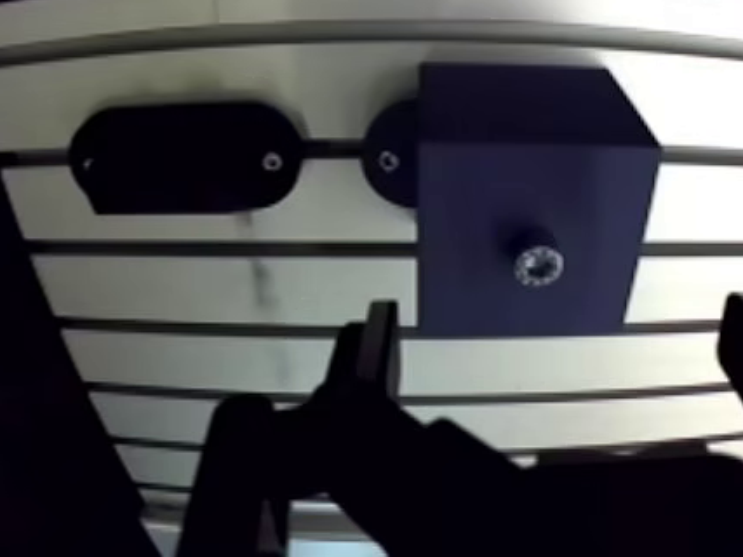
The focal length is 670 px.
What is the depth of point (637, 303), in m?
0.322
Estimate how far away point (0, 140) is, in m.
0.257
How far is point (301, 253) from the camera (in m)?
0.300
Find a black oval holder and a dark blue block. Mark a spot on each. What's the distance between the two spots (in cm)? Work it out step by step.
Black oval holder: pixel (192, 157), depth: about 25.4 cm
Dark blue block: pixel (540, 150), depth: about 19.5 cm
Gap across the image: about 13.0 cm
Depth gap = 25.4 - 19.5 = 5.9 cm
Straight-line distance = sqrt(gap across the image^2 + depth gap^2) = sqrt(13.0^2 + 5.9^2) = 14.3 cm
